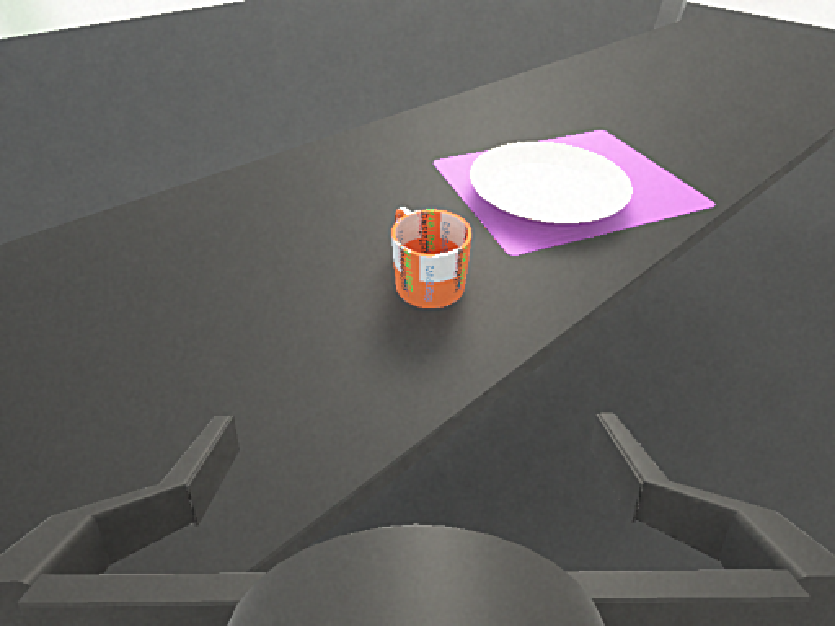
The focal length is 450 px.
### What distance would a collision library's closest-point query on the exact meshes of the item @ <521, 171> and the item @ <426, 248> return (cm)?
10

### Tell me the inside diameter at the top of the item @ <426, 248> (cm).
7

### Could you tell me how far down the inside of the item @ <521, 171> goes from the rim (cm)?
2

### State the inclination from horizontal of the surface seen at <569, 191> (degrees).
0

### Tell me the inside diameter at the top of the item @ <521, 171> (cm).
21

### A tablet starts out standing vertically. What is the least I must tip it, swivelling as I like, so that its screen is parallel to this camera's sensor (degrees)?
46

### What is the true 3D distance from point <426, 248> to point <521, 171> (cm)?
24

